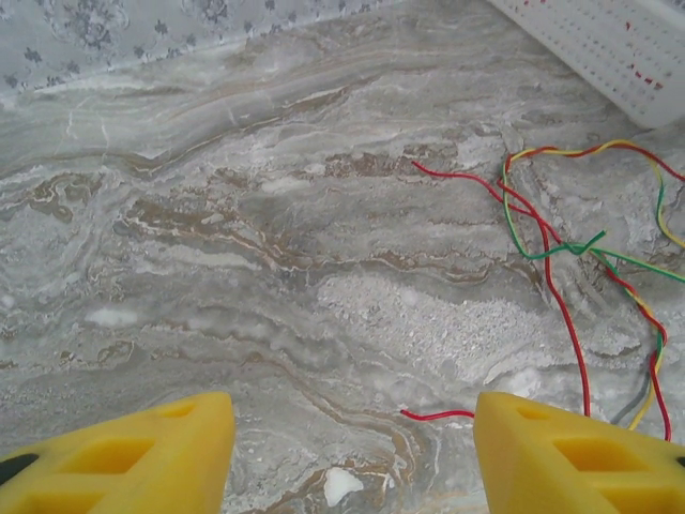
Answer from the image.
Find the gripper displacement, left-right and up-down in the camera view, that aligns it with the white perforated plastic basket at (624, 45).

Right by 23.9 cm, up by 8.3 cm.

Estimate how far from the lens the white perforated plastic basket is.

36.6 cm.

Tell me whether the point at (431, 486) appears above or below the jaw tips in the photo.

Below.

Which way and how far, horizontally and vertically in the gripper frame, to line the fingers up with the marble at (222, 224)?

Left by 9.9 cm, down by 4.2 cm.

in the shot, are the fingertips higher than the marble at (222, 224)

No.

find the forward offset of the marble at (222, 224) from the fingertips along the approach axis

22.7 cm.

